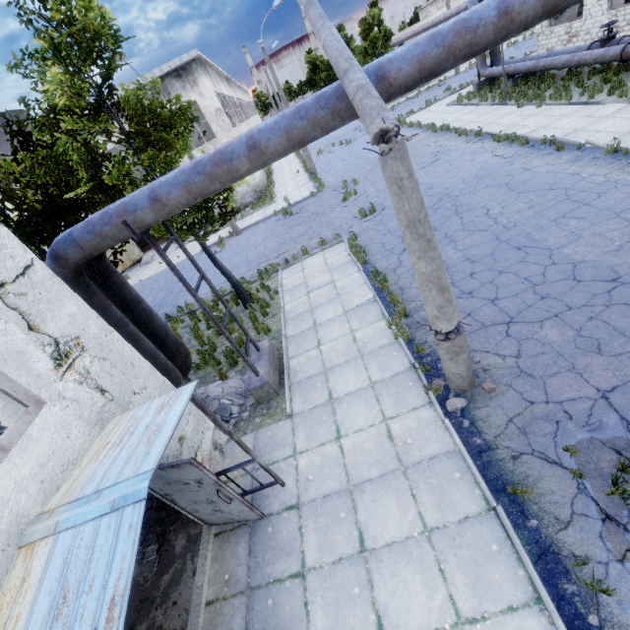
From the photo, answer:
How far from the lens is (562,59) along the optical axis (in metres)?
16.3

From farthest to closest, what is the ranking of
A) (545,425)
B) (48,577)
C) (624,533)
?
(545,425)
(624,533)
(48,577)

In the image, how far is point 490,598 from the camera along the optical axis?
3887mm

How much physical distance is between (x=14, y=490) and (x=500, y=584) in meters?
5.82

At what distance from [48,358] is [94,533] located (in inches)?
103

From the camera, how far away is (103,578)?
8.81 feet

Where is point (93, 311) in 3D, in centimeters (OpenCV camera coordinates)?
(-388, -6, 550)

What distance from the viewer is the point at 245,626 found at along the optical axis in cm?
470

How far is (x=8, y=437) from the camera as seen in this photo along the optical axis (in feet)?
11.9

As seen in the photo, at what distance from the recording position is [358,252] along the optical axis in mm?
11703

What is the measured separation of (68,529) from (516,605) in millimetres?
5076

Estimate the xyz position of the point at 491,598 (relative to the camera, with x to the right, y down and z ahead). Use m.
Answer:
(2.17, 3.50, 3.88)

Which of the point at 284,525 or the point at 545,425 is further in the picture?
the point at 284,525

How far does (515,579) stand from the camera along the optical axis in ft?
12.9

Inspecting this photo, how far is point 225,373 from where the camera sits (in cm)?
948

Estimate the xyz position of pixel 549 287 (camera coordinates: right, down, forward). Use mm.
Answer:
(5287, -610, 7094)

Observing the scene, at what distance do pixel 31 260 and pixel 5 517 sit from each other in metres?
3.49

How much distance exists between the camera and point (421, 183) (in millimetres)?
14781

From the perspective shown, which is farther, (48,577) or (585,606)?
(585,606)

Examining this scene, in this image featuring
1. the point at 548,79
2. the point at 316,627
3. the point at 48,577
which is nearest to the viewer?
the point at 48,577

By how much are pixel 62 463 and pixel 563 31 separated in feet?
106

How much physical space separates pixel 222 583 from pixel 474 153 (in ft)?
59.0
